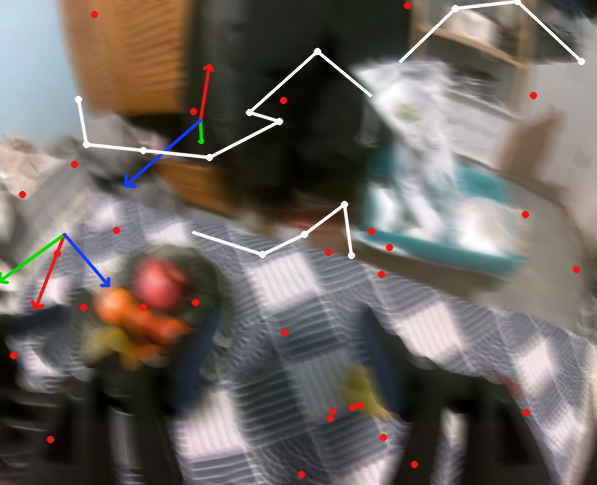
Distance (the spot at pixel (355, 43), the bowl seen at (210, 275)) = 18.8 inches
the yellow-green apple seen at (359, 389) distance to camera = 8.5 inches
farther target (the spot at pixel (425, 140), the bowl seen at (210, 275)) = the spot at pixel (425, 140)
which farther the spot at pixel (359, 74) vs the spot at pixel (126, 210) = the spot at pixel (126, 210)
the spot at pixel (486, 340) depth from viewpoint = 10.7 inches
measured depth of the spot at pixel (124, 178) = 29.1 inches
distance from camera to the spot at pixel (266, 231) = 30.2 inches
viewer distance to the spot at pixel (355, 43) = 14.7 inches
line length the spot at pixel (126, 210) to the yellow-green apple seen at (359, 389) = 20.0 inches
